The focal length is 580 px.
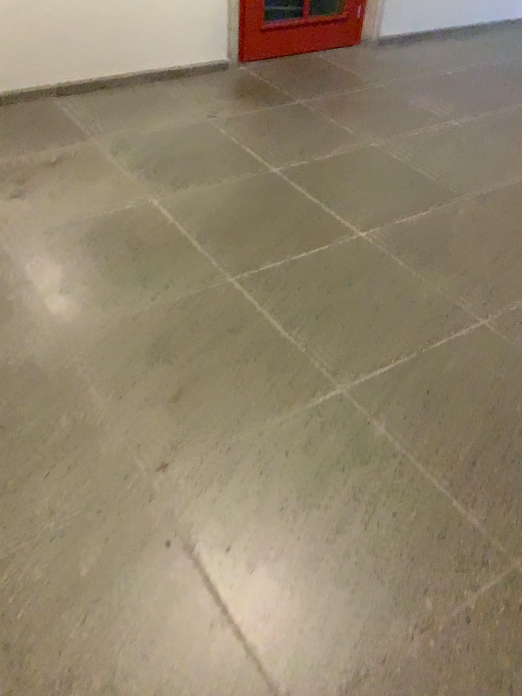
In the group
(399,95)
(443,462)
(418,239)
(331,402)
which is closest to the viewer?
(443,462)

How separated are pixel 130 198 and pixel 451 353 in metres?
1.61

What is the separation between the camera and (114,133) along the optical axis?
127 inches

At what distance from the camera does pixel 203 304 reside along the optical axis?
7.06 ft

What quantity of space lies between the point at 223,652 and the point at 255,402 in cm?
74

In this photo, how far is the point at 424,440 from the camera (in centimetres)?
174

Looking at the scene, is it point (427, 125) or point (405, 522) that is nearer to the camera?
point (405, 522)

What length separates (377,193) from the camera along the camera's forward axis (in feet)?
9.43

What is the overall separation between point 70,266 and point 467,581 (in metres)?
1.76

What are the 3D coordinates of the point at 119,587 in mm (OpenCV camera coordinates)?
(-329, 578, 1359)

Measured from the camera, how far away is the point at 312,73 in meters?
4.17

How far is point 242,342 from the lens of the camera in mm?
2014

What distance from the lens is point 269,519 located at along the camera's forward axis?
151 centimetres

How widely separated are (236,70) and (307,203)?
1855mm

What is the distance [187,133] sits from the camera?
328 centimetres

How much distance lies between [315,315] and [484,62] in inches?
142

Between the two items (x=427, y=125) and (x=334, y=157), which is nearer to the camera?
(x=334, y=157)

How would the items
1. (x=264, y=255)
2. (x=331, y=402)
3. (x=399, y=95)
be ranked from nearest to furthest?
(x=331, y=402)
(x=264, y=255)
(x=399, y=95)

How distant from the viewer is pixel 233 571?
4.60 feet

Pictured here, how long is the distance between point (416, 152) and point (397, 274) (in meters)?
1.23

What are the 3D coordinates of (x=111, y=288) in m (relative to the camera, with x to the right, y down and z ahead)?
(-0.56, -0.20, 2.19)

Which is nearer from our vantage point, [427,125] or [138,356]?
[138,356]

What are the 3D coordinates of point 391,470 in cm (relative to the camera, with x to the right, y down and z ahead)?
(38, 37, 165)
